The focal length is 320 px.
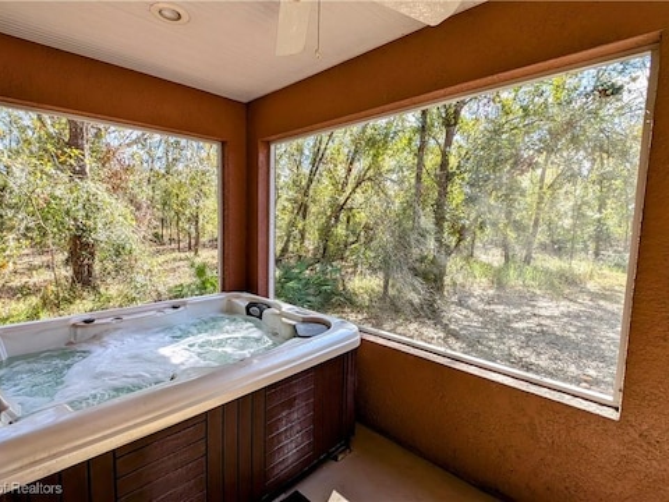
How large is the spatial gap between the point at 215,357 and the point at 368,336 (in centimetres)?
103

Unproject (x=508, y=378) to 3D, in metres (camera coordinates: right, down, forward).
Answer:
(0.86, 0.65, 1.74)

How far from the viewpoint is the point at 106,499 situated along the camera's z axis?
3.26 feet

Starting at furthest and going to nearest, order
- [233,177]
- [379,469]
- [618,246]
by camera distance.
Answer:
[233,177]
[379,469]
[618,246]

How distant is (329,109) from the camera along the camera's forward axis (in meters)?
2.31

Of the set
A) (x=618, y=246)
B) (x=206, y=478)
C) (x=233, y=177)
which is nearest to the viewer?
(x=206, y=478)

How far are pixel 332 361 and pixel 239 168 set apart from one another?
6.65ft

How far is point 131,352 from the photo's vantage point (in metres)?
1.93

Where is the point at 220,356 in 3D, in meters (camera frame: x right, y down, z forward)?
(-0.75, 0.69, 2.02)

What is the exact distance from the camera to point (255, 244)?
300cm

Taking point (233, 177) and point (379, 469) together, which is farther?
point (233, 177)

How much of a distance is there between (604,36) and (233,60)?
195 cm

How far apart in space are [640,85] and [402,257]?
4.68 feet

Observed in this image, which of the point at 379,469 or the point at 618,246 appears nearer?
the point at 618,246

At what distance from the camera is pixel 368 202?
2.72m

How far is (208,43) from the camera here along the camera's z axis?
1.89 m

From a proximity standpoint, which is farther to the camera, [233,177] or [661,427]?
[233,177]

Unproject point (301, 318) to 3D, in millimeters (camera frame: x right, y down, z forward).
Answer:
(-247, 474, 2234)

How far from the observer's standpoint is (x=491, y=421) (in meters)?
1.72

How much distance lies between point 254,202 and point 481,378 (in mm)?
2253

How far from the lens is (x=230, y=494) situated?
133 centimetres

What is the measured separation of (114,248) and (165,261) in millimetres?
518

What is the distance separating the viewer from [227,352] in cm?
207
